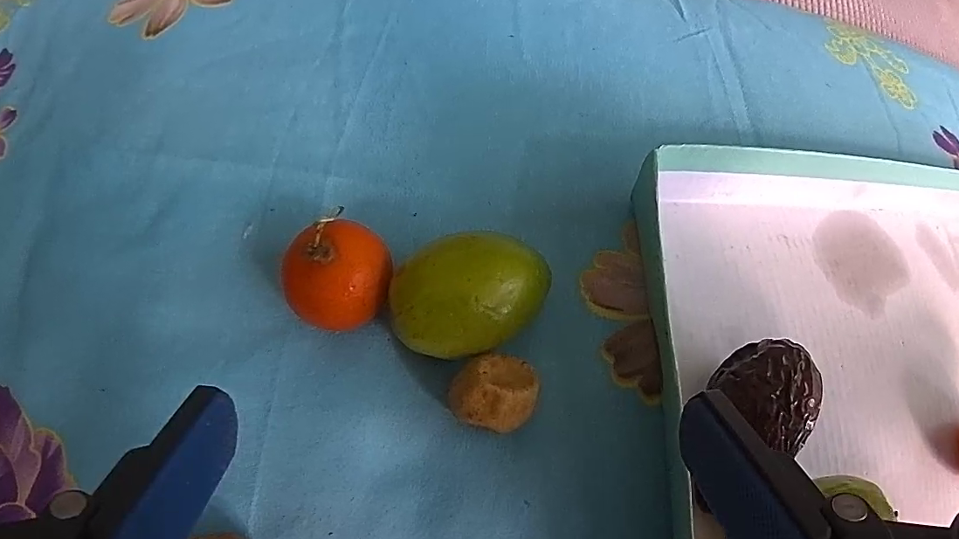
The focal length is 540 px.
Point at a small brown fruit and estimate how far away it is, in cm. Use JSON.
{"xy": [495, 389], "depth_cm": 14.5}
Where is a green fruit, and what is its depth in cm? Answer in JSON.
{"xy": [471, 290], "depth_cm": 15.1}
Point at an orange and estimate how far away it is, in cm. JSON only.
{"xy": [335, 271], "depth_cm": 15.7}
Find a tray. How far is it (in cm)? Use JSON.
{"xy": [898, 329], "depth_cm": 16.9}
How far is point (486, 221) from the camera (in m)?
0.195
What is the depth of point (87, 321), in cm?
16.7
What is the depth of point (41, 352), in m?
0.159
